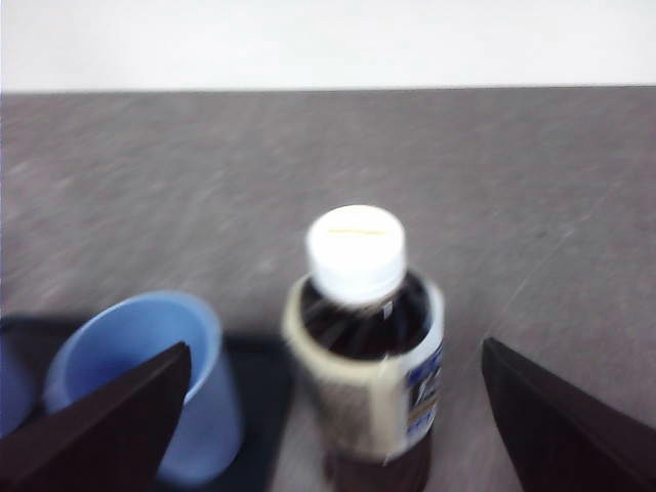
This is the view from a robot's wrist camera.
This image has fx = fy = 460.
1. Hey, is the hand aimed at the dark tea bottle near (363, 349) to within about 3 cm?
Yes.
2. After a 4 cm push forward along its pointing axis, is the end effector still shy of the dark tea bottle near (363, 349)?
No.
